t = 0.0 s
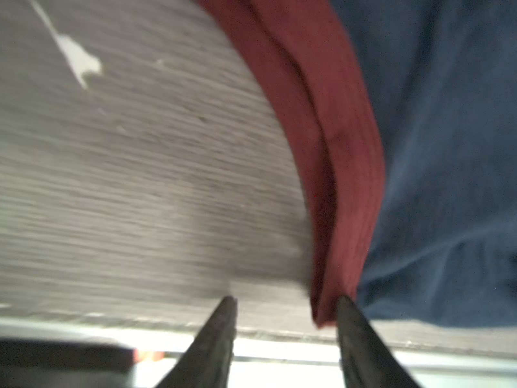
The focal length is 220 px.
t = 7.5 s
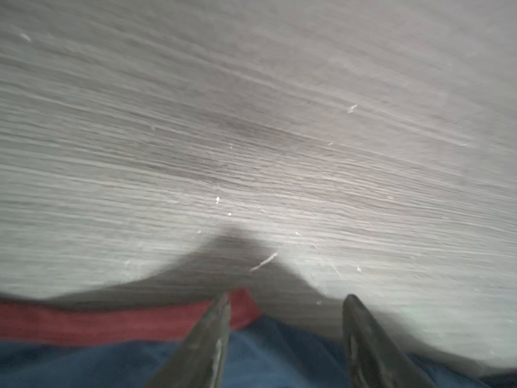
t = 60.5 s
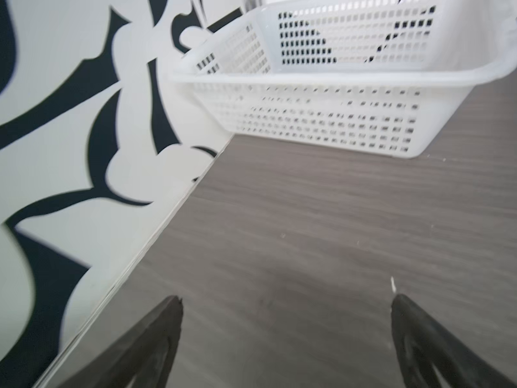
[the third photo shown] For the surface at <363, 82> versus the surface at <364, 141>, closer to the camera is the surface at <363, 82>.
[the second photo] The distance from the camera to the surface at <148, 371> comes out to 14.6 centimeters.
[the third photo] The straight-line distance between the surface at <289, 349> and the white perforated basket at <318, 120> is 20.4 centimeters.
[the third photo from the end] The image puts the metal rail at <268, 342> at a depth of 12.2 centimeters.
